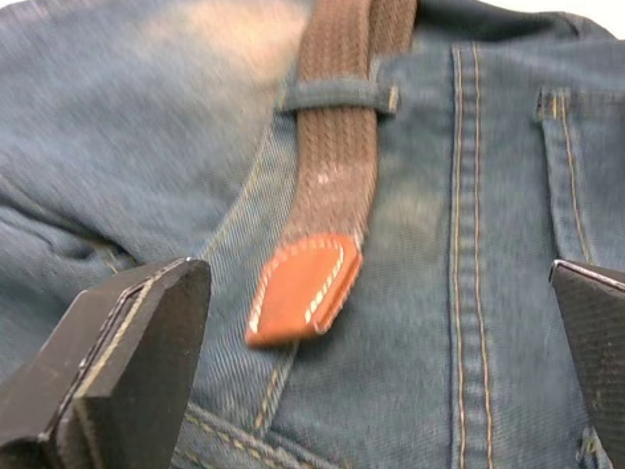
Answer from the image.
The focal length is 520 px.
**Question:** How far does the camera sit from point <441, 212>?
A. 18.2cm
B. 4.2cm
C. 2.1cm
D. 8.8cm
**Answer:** A

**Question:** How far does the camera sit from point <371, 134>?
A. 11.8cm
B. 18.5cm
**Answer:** B

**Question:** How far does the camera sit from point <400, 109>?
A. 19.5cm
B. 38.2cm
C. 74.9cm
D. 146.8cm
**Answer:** A

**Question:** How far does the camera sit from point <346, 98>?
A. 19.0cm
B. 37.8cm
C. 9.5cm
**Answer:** A

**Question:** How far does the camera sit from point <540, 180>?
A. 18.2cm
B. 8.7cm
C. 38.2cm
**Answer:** A

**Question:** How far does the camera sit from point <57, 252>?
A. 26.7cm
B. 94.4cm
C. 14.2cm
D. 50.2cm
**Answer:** C

